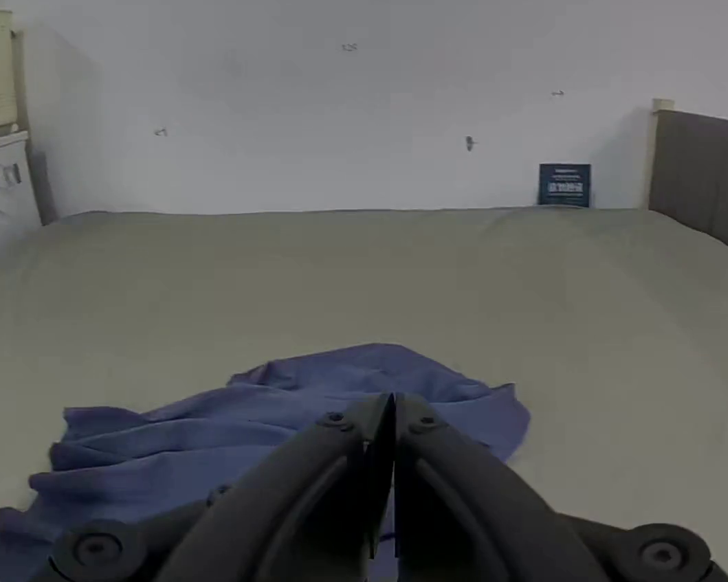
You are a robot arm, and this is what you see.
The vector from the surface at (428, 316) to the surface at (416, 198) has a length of 63.3 cm.
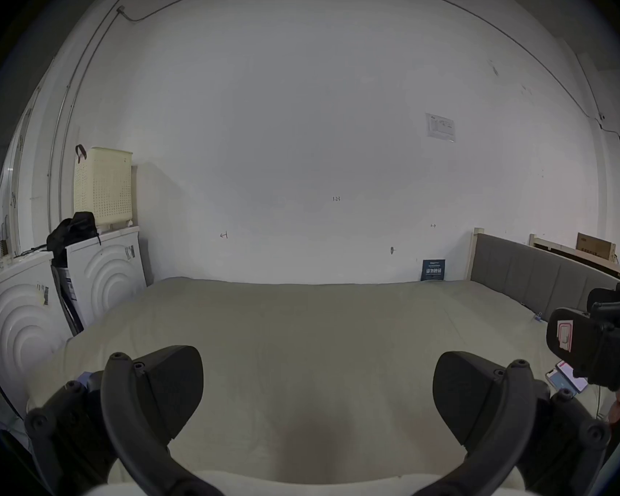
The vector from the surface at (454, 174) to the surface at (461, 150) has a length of 18.8 cm.
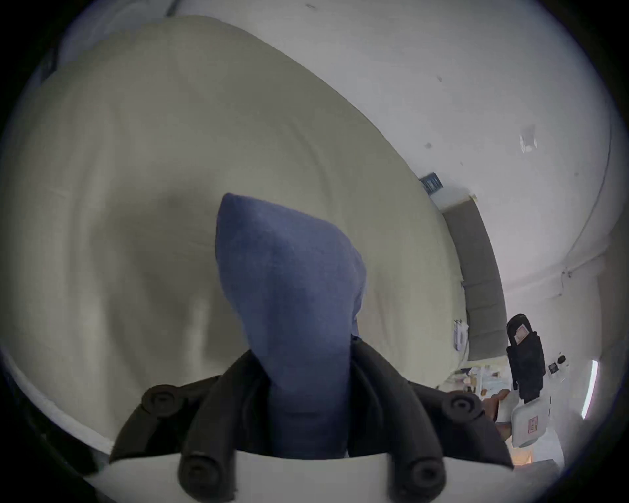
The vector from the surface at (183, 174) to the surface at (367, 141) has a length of 61.5 cm.
